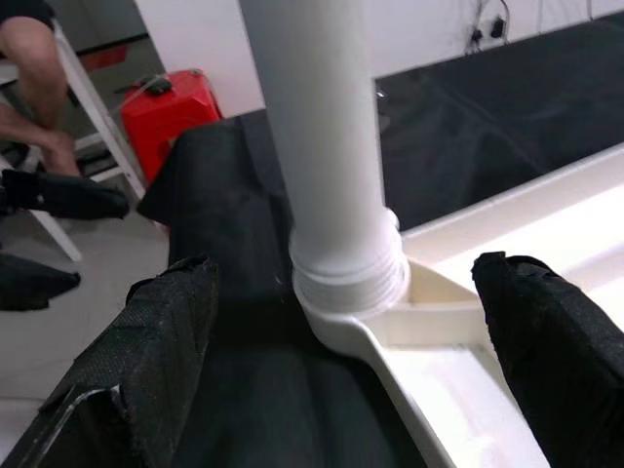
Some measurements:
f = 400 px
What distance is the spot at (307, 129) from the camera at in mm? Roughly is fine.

162

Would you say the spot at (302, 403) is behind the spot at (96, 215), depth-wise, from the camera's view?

No

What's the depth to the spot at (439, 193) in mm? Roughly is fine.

315

